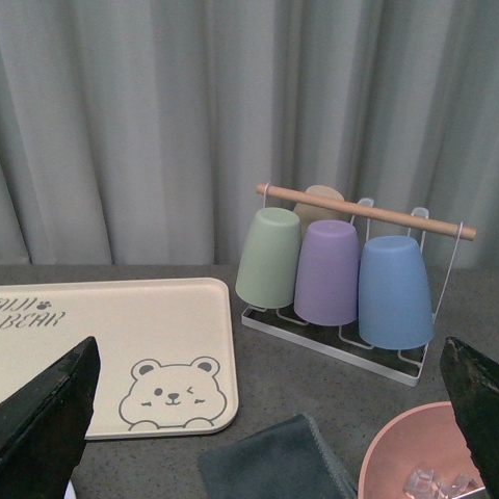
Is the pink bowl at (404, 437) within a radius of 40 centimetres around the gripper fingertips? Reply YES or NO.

YES.

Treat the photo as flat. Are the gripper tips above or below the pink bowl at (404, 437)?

Above.

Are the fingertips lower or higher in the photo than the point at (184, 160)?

Lower.

